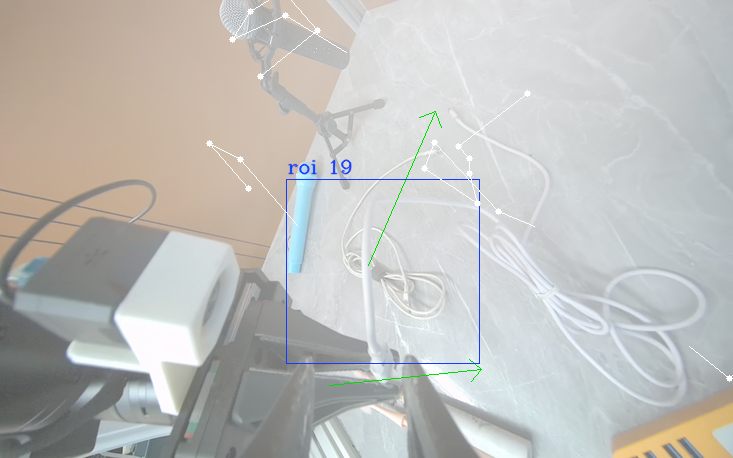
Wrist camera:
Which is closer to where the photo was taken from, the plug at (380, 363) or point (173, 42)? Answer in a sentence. Between the plug at (380, 363) and point (173, 42), the one closer to the camera is the plug at (380, 363).
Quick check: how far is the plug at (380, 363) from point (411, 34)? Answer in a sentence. Point (411, 34) lies at a distance from the plug at (380, 363) of about 55.9 centimeters.
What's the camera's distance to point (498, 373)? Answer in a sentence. The camera is separated from point (498, 373) by 27.6 centimeters.
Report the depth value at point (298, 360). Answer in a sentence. The distance from the camera to point (298, 360) comes out to 14.5 centimeters.
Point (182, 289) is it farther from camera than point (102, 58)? no
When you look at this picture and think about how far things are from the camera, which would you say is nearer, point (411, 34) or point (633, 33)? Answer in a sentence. Of point (411, 34) and point (633, 33), the one in front from the camera's view is point (633, 33).
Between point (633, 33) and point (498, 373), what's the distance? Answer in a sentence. distance from point (633, 33) to point (498, 373) is roughly 36.1 centimeters
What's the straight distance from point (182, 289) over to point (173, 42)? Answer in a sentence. The Euclidean distance from point (182, 289) to point (173, 42) measures 60.5 centimeters.
